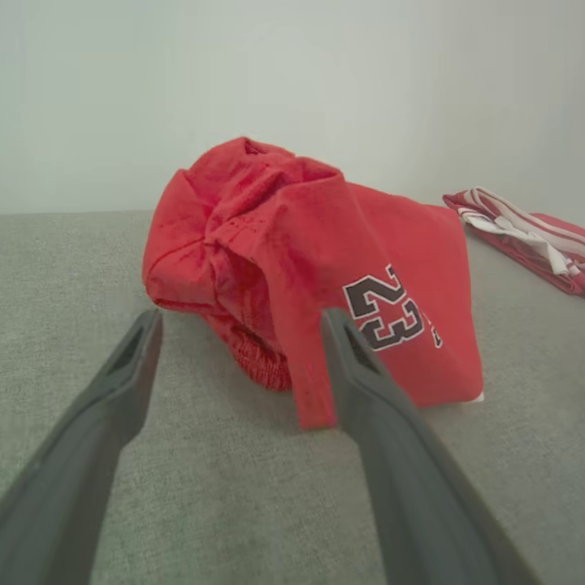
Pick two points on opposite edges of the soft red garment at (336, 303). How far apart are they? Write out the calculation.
True span ≈ 17.9 cm
Edge pixels: (149, 235), (479, 356)
Span in pixels = √((479 - 149)² + (356 - 235)²) = 351 px
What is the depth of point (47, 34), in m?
0.40
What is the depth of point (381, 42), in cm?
52.9
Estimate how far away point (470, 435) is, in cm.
20.1
